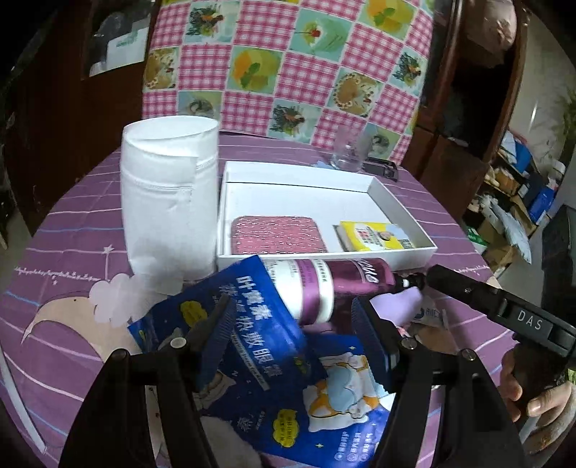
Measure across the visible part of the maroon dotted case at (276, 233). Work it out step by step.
Real size ~ 10.6 cm
Edge pixels: (230, 235), (320, 233)
Apparent size = sqrt((320 - 230)**2 + (235 - 233)**2) = 90 px
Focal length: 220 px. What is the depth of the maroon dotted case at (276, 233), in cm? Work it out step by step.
Distance = focal length * real size / apparent size = 220 * 10.6 / 90 = 25.9 cm
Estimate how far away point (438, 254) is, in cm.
31.0
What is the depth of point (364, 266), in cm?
17.8
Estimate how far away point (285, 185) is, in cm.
36.0
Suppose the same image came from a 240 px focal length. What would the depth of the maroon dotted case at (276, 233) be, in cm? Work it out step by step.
Distance = focal length * real size / apparent size = 240 * 10.6 / 90 = 28.3 cm
